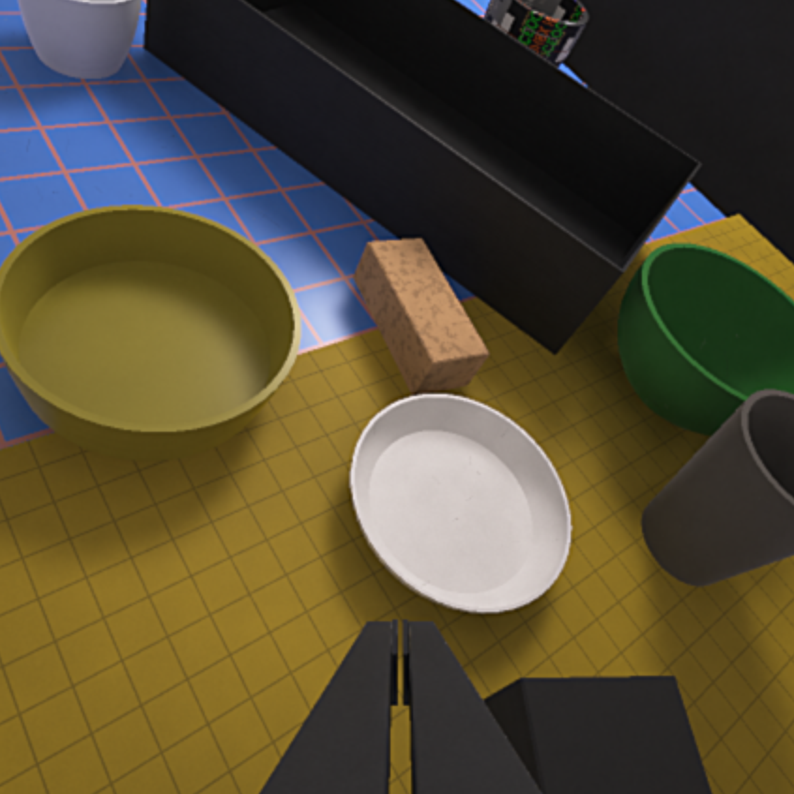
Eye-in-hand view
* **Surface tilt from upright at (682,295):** 25°
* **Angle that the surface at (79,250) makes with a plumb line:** 11°
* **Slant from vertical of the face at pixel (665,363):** 6°
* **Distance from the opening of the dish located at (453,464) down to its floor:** 1.4 cm
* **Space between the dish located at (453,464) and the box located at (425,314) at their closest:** 1.0 cm
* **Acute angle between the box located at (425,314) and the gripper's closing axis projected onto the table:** 65°
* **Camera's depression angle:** 50°
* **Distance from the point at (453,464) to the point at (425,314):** 7.5 cm
